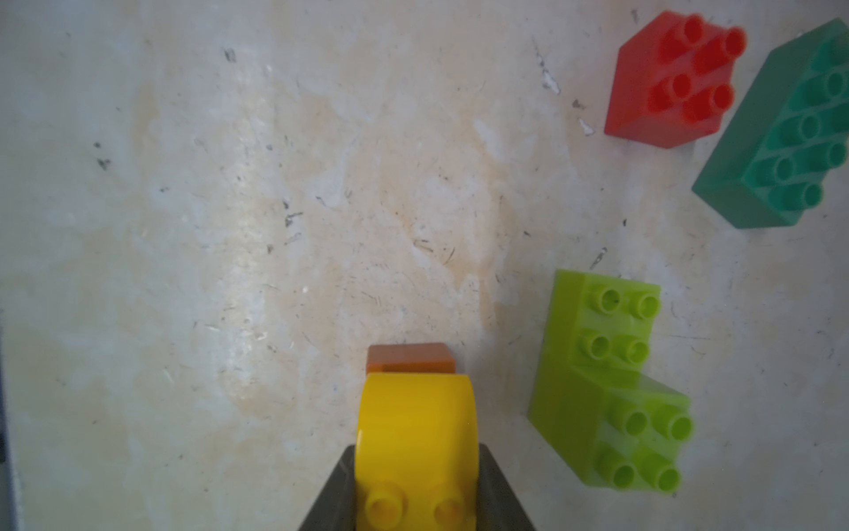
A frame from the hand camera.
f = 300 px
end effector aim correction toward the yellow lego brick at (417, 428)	left: 0.1 cm / up: 2.4 cm
